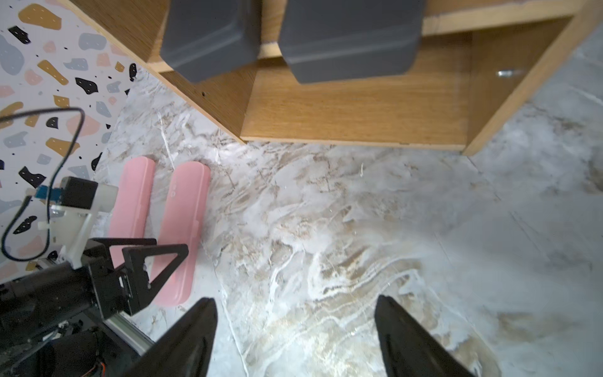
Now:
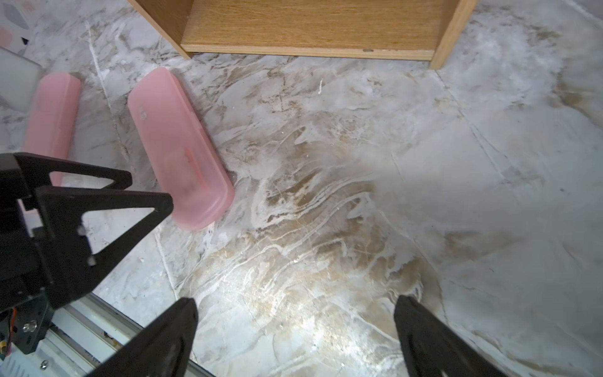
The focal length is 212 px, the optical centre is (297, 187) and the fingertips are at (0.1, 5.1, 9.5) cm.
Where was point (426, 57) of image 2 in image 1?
[458, 148]
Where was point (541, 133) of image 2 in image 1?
[581, 218]
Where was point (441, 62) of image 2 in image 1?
[474, 151]
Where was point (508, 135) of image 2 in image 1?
[547, 218]
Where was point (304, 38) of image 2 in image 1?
[346, 132]
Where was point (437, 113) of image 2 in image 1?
[474, 196]
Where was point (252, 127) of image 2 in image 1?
[303, 205]
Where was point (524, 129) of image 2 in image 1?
[563, 213]
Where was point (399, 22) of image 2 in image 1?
[430, 120]
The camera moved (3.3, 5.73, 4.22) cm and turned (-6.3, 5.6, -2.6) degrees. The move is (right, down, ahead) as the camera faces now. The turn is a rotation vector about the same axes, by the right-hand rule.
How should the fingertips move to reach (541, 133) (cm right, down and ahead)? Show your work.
Same point in image 1: (581, 218)
Lens distortion: small, but non-square pixels can throw off triangulation
Depth ≈ 17.8 cm
Right of the camera ≈ 20.7 cm
Down from the camera ≈ -4.3 cm
Offset = (right, down, depth) - fingertips = (20.7, -4.3, 17.8) - (0.1, 5.1, 9.5) = (20.6, -9.4, 8.3) cm
Is that point where the fingertips would close? no
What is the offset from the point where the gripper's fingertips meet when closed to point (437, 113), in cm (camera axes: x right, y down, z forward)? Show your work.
Same point in image 1: (474, 196)
Lens distortion: small, but non-square pixels can throw off triangulation
Depth ≈ 20.2 cm
Right of the camera ≈ 13.4 cm
Down from the camera ≈ -6.6 cm
Offset = (right, down, depth) - fingertips = (13.4, -6.6, 20.2) - (0.1, 5.1, 9.5) = (13.3, -11.7, 10.7) cm
Is that point where the fingertips would close? no
